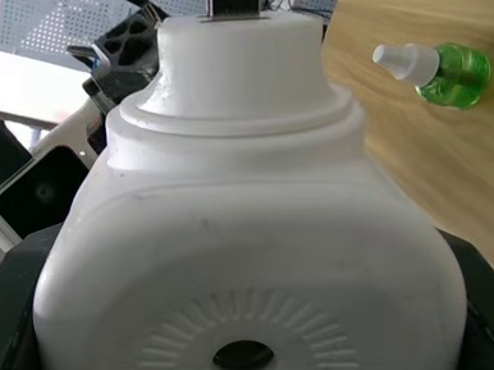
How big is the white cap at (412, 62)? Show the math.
Physical size: about 4.4 cm
Endpoints: (376, 50), (436, 71)
Size in pixels = sqrt((436 - 376)^2 + (71 - 50)^2) = 64 px
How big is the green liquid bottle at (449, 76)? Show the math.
Physical size: about 6.5 cm
Endpoints: (394, 76), (489, 76)
Size in pixels = 489 - 394 = 95 px
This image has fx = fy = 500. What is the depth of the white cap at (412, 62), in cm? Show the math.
Distance from the camera = focal length * physical size / size in pixels = 500 * 4.4 / 64 = 34.4 cm
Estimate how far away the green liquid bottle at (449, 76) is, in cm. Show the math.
Distance from the camera = focal length * physical size / size in pixels = 500 * 6.5 / 95 = 34.2 cm
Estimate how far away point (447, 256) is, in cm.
6.3
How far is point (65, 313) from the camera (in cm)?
6.1
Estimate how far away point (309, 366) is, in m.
0.066
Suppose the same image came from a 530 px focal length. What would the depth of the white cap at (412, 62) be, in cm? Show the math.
Distance from the camera = focal length * physical size / size in pixels = 530 * 4.4 / 64 = 36.4 cm
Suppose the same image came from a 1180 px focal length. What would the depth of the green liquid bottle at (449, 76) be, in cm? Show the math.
Distance from the camera = focal length * physical size / size in pixels = 1180 * 6.5 / 95 = 80.7 cm
